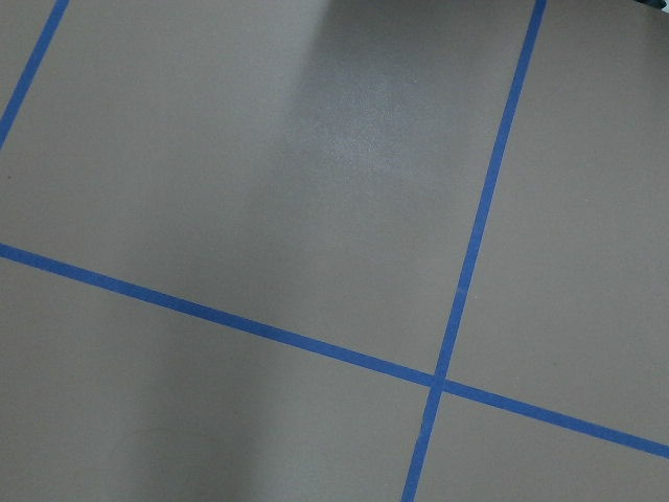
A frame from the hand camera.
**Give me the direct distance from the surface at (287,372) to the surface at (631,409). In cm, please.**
29.1

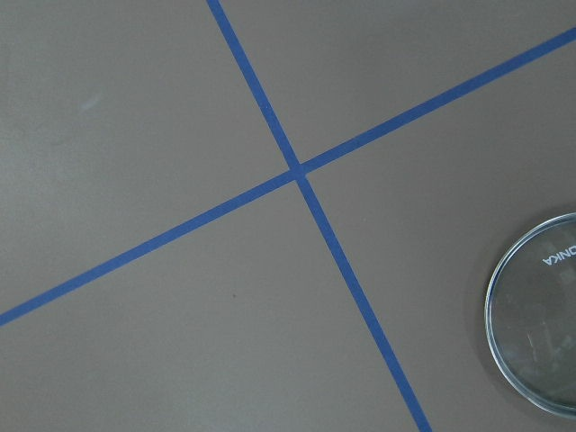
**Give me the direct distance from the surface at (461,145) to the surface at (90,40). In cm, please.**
34.8

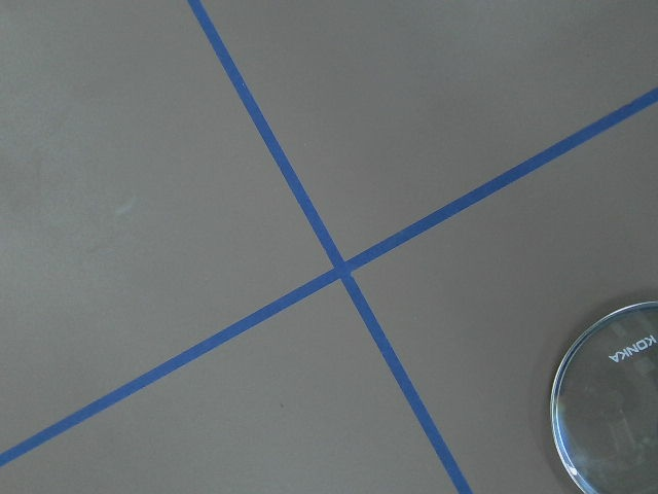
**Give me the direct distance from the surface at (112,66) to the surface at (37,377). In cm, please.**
28.7

